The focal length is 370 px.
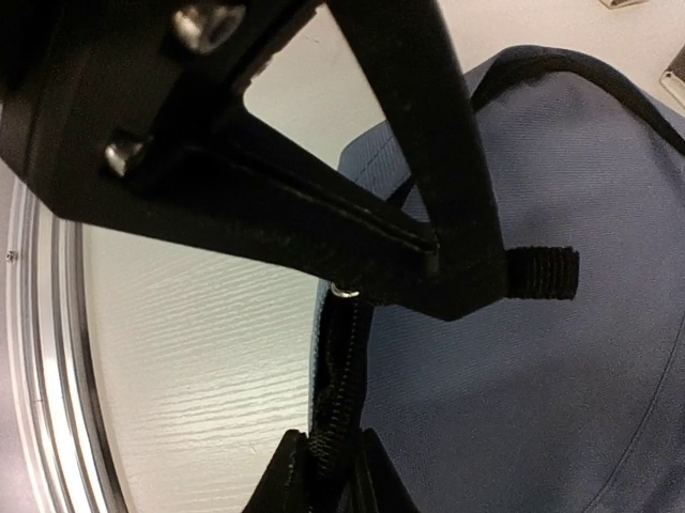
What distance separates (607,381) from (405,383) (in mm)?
102

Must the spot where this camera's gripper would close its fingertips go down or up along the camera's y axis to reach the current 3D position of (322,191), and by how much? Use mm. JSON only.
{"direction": "up", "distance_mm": 63}

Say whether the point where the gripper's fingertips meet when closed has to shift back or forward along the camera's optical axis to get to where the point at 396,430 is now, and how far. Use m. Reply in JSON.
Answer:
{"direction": "forward", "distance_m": 0.064}

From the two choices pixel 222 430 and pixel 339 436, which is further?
pixel 222 430

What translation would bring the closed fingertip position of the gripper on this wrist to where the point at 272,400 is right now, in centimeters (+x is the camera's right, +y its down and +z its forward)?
(-3.6, 2.5, 9.1)

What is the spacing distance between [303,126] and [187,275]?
4.57 inches

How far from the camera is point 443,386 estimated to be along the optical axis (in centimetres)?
15.8

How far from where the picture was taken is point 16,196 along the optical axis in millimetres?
250

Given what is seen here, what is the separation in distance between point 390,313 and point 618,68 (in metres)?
0.249

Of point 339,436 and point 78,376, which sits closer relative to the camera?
point 339,436

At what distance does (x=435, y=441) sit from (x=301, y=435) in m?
0.097

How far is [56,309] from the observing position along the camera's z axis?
21.4 centimetres

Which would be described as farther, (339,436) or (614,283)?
(614,283)

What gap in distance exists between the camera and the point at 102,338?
212mm

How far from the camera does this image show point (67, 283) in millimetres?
220

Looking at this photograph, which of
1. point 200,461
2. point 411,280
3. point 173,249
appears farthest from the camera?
point 173,249

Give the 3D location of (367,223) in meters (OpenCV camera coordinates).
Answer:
(0.006, -0.006, 0.062)

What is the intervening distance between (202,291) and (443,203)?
0.605ft

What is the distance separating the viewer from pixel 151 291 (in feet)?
0.700

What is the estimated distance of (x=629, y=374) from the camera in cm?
13.4

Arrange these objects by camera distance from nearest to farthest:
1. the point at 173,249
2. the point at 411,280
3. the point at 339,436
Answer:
1. the point at 411,280
2. the point at 339,436
3. the point at 173,249

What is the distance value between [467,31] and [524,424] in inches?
9.94

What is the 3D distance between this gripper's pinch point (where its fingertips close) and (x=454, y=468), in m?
0.089

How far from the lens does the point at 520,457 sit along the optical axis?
140 millimetres

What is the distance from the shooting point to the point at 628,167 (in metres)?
0.158

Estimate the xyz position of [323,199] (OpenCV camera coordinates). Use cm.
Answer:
(-0.2, -1.0, 6.2)

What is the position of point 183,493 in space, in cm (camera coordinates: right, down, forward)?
(-9.1, 14.3, 17.9)
